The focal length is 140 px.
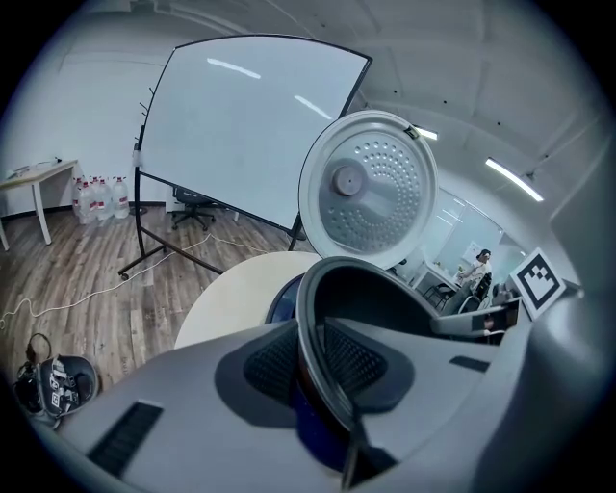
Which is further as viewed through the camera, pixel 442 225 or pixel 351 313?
pixel 442 225

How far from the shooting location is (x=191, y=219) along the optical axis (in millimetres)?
1848

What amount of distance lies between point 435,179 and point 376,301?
0.808 ft

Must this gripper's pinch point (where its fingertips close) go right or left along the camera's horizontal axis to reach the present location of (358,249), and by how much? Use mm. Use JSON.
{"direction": "right", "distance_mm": 82}

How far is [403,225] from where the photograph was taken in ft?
0.810

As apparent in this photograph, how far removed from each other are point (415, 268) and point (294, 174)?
3.806m

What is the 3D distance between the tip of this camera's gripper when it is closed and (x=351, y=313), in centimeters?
7.5

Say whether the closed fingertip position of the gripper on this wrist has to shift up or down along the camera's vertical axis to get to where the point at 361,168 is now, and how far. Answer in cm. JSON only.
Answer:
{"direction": "up", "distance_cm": 17.1}

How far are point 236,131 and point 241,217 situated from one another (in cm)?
231.6

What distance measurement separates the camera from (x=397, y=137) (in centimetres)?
17.2

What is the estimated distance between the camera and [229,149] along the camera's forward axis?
522 mm

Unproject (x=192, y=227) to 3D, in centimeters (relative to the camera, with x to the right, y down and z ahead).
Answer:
(-162.5, -30.3, 171.7)

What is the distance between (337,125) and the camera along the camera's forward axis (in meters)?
0.150

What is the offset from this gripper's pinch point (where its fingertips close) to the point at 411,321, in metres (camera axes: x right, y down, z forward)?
(0.130, 0.043, 0.048)

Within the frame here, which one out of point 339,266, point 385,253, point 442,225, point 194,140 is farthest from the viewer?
point 442,225

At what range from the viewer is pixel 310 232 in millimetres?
210

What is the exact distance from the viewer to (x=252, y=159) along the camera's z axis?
540 millimetres

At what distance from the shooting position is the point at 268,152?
0.526 m

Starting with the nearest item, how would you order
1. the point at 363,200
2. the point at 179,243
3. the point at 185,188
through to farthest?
the point at 363,200 → the point at 185,188 → the point at 179,243

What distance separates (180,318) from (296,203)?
1.165 metres

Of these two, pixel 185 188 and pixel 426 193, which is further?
pixel 185 188

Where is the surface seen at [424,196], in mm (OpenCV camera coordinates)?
(222, -100, 224)

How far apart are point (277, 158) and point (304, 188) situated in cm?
47.7

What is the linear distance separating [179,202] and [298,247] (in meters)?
1.992

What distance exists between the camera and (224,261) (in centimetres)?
148.2

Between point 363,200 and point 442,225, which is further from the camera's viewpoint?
point 442,225

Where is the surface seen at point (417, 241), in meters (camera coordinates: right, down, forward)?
(0.221, -0.016, 0.254)
